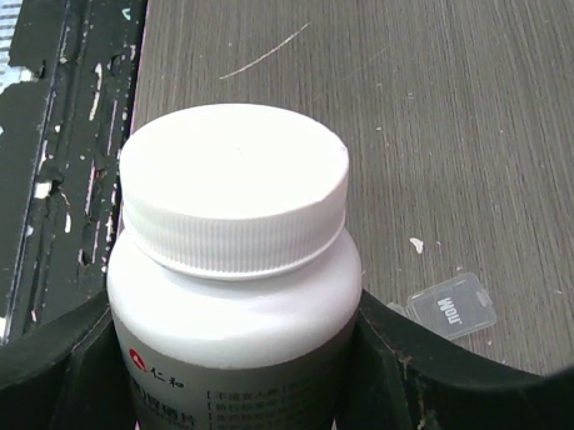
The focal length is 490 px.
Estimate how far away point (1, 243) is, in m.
0.328
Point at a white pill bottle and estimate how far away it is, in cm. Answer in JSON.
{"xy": [234, 265], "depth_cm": 7.9}
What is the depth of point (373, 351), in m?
0.088
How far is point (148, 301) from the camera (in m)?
0.087
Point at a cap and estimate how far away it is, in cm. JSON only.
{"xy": [234, 189], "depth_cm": 8.0}
